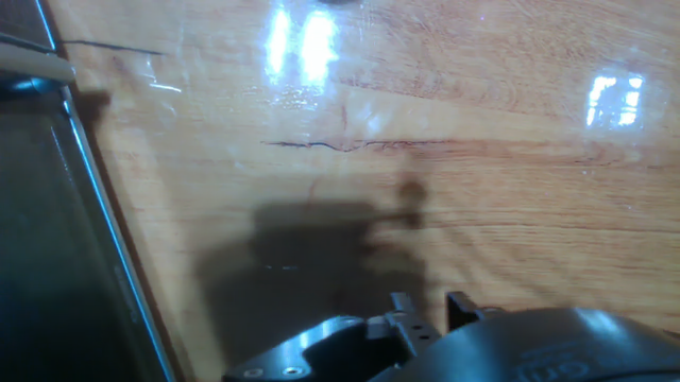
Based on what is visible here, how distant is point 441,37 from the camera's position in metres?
0.408

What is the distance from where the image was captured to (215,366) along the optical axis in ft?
1.407

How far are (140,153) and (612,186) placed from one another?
16.44 inches

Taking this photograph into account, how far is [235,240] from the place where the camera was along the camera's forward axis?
414 mm

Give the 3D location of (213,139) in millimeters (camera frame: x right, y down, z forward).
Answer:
(-111, -44, 400)

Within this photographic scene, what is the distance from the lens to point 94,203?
1.162 feet

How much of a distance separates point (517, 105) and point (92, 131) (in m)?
0.358

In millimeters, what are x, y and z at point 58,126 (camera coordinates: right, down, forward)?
(-203, -47, 340)

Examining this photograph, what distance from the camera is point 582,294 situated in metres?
0.458

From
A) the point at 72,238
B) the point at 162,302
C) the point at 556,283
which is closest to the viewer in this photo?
the point at 72,238

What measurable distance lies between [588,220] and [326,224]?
24.3 centimetres

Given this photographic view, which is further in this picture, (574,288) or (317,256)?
(574,288)

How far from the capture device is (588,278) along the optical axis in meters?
0.456

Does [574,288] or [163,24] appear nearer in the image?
[163,24]

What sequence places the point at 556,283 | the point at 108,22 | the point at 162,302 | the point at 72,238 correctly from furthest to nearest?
the point at 556,283, the point at 162,302, the point at 108,22, the point at 72,238

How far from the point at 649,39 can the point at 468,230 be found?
234 mm

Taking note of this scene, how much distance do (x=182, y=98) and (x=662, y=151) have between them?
0.431m

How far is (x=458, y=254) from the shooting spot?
438 mm

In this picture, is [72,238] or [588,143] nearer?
[72,238]

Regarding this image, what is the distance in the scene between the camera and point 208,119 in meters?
0.397

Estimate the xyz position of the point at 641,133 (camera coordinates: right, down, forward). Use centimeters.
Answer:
(26.9, -5.5, 44.0)

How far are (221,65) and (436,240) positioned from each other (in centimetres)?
23.8

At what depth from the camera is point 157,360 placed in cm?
37.8
